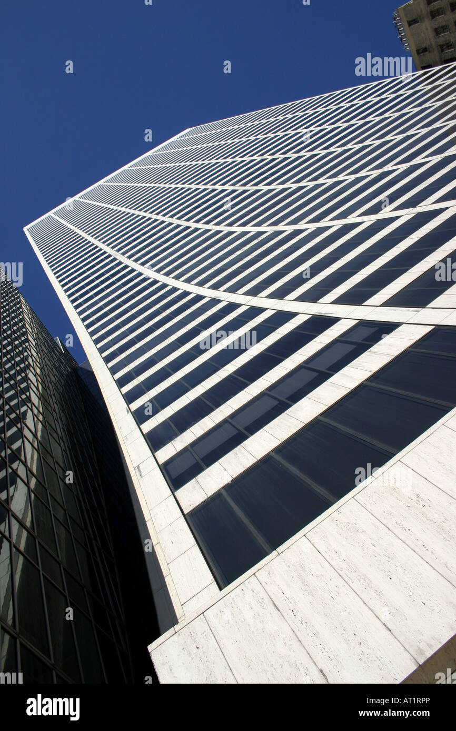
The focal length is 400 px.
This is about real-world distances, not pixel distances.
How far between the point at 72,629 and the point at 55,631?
1006 mm

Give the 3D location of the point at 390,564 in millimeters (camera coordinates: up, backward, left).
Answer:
(-3781, -7523, -3090)

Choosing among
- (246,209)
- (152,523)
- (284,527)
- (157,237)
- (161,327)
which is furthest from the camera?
(157,237)

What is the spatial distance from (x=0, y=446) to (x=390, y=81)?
267 feet

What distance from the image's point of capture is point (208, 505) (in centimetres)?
1198

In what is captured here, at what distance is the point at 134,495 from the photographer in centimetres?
1984

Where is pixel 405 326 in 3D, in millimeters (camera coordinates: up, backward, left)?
(1473, -14852, -6653)

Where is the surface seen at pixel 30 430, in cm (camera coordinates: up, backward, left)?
(-312, -1883, 941)

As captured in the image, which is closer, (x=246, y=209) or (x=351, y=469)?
(x=351, y=469)

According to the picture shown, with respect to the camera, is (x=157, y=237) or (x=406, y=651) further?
(x=157, y=237)

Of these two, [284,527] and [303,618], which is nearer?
[303,618]

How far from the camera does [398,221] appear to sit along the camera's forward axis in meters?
24.5

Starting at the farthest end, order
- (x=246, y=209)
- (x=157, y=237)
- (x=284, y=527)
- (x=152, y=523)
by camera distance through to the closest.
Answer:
(x=157, y=237) → (x=246, y=209) → (x=152, y=523) → (x=284, y=527)

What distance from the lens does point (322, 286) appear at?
2261cm

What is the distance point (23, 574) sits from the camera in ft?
36.0

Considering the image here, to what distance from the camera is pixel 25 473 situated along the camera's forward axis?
15.4 meters

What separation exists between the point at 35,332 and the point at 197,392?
1070 inches

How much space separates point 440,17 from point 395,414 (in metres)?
75.7

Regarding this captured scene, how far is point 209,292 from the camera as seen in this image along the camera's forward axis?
32969mm

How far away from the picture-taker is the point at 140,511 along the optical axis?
16047mm

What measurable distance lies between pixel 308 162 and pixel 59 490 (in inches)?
1914

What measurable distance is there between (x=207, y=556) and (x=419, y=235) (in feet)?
63.6
